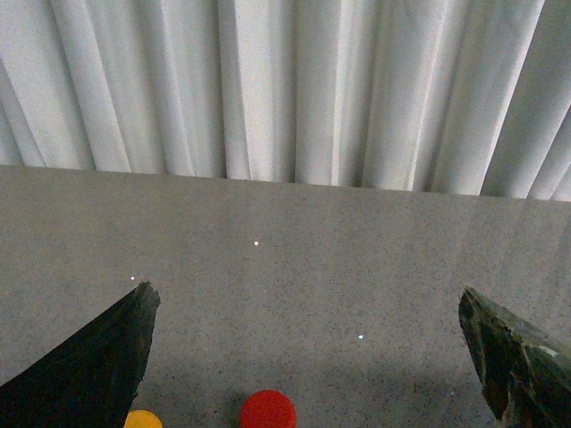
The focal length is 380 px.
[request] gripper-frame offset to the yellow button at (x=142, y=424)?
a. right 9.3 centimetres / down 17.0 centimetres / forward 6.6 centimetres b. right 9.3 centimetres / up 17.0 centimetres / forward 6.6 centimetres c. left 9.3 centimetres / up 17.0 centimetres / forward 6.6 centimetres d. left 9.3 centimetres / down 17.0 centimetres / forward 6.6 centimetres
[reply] d
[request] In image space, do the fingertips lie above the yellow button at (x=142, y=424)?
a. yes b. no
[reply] a
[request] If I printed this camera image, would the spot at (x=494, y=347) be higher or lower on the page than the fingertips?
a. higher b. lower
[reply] b
